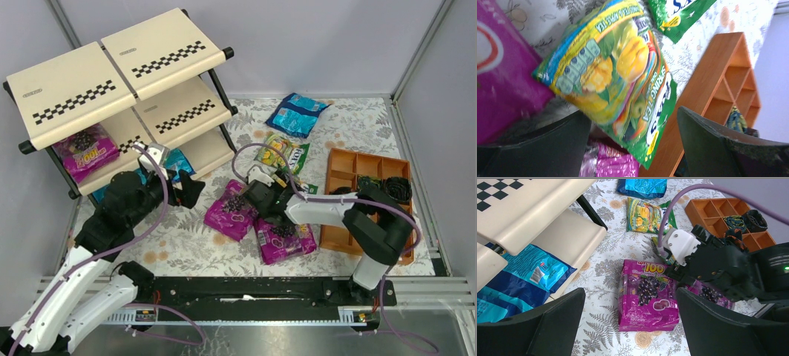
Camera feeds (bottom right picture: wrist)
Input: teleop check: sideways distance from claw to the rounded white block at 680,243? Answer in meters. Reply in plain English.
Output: 0.088 metres right, more or less.
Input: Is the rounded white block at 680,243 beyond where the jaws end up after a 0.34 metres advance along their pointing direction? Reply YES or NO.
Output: NO
